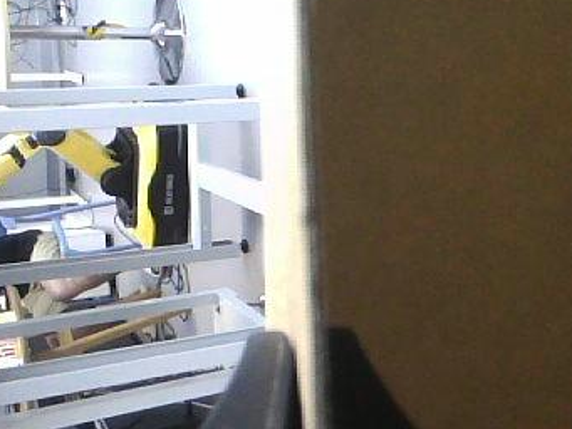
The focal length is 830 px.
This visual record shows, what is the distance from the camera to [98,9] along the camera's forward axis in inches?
186.25

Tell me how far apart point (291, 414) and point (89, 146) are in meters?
3.538

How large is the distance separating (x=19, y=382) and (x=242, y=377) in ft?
5.911

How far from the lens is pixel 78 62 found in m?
5.043

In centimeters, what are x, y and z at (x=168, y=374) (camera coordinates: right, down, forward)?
(-29.4, 40.1, 210.7)

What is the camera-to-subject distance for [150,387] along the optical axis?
7.109 ft

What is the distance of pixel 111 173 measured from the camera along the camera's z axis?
3.556 meters

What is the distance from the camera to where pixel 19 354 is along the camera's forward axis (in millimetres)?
2341

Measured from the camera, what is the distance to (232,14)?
9.545ft

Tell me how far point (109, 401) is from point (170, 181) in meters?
1.519

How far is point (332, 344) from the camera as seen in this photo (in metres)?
0.110

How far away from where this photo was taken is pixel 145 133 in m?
3.488

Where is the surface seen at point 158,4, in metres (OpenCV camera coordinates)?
(-0.559, -0.925, 3.607)

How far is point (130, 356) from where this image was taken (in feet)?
6.636

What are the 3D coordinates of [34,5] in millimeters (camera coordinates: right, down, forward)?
(-1641, -1367, 5398)
